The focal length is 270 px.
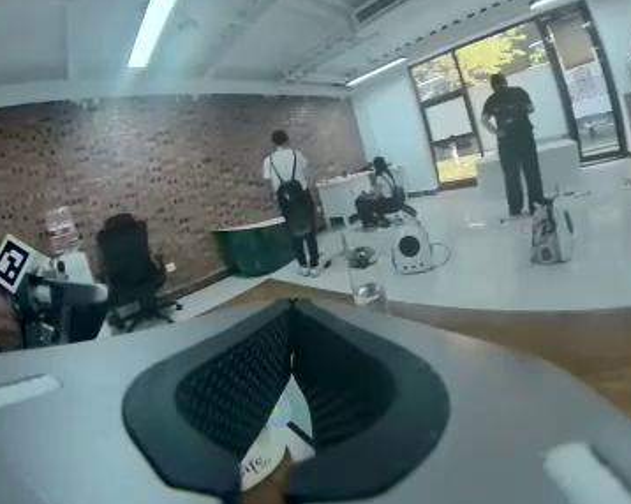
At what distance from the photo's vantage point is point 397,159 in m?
5.153

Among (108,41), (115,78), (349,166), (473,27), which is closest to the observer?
(108,41)

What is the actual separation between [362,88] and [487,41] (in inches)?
103.31

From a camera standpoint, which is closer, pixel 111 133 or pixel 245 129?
pixel 111 133

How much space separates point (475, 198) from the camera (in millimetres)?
3921

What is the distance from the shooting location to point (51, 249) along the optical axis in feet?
6.527

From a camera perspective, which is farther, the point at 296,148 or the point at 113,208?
the point at 296,148

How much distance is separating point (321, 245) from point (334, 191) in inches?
44.35

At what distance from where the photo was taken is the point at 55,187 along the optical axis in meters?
1.931

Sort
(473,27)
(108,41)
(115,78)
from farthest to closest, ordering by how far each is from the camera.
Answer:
1. (473,27)
2. (115,78)
3. (108,41)

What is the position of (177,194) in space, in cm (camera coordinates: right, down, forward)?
(-164.9, -61.6, 288.2)

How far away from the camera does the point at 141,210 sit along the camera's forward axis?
261.3 cm

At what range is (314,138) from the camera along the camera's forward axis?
4488 mm

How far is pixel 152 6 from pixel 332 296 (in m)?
2.097

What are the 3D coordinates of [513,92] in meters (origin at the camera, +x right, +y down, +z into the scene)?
(2.283, -1.596, 2.254)

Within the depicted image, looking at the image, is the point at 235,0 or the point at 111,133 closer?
the point at 235,0

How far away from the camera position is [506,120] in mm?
2367

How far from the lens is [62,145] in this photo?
6.219ft

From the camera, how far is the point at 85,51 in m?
1.582

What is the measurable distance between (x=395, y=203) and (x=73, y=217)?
4084 mm

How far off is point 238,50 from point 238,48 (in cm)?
2.7

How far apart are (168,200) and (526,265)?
3539mm

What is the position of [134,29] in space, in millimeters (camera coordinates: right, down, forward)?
(-1759, -2024, 1609)
